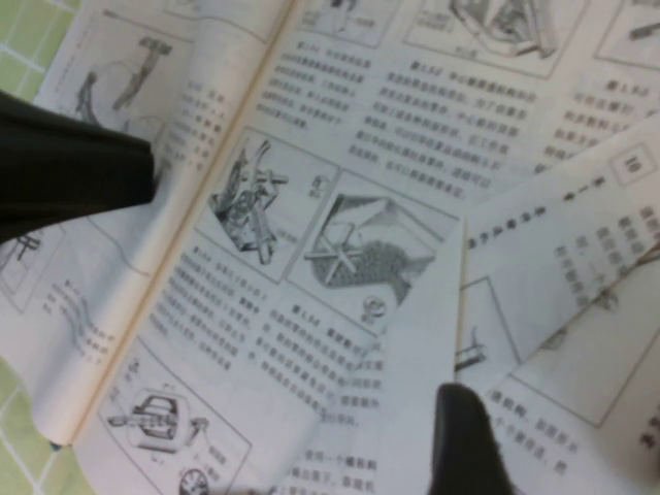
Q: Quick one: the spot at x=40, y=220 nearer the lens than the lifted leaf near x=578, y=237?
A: Nope
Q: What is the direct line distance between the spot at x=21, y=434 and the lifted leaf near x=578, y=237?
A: 25.8 centimetres
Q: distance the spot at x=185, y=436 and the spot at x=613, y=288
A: 14.2 centimetres
